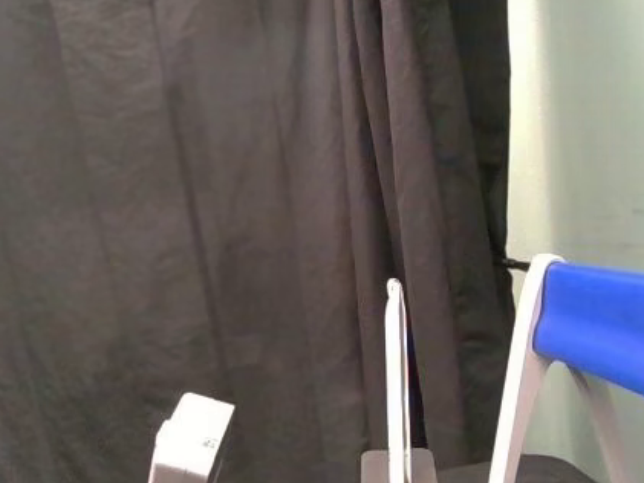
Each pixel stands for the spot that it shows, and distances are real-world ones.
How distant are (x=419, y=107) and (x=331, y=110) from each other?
0.29 metres

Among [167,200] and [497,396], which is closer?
[497,396]

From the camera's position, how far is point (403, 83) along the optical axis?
0.85m

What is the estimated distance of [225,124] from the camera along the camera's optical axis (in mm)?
1140

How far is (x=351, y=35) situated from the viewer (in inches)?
39.65

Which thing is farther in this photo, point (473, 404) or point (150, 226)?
point (150, 226)

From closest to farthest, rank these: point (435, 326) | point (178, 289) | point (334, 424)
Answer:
point (435, 326), point (334, 424), point (178, 289)

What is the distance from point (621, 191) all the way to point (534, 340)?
2.009ft

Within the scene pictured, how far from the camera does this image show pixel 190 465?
23.5 cm

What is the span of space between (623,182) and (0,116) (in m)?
1.12

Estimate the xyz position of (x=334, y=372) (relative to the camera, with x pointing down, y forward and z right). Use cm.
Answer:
(23.6, 108.1, 2.3)

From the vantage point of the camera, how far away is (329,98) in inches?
43.31

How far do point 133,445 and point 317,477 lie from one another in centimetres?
36.1

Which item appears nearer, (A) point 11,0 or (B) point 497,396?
(B) point 497,396

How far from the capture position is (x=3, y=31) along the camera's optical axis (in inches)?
45.79

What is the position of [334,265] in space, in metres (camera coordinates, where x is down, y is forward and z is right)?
(0.043, 1.096, 0.023)

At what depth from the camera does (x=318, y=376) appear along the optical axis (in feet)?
3.63

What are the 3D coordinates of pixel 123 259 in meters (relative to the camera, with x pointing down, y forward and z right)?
(0.034, 1.166, -0.375)

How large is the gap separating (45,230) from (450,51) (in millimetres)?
815

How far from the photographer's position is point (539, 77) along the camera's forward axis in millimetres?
1153

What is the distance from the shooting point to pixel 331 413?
42.74 inches

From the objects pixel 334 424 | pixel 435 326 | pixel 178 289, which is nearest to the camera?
pixel 435 326

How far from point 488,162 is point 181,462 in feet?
3.15
